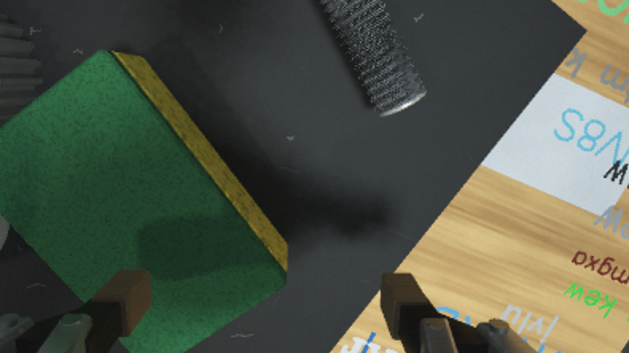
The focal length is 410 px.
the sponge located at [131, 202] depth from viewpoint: 137 mm
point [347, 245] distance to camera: 180 mm
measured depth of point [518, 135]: 175 mm
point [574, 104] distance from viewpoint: 173 mm
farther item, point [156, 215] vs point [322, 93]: Point [322, 93]
